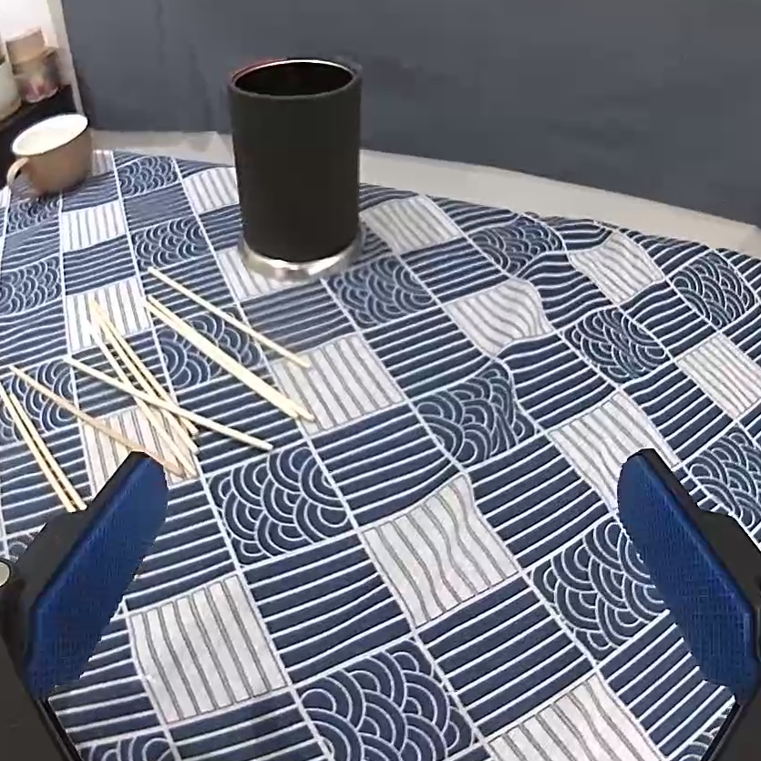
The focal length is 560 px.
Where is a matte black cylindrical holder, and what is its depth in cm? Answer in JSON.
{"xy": [293, 111], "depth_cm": 39.3}
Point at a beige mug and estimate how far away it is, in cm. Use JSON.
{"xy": [55, 152], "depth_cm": 54.3}
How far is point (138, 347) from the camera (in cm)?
41.3
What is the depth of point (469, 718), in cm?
22.9
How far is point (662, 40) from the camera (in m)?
0.462
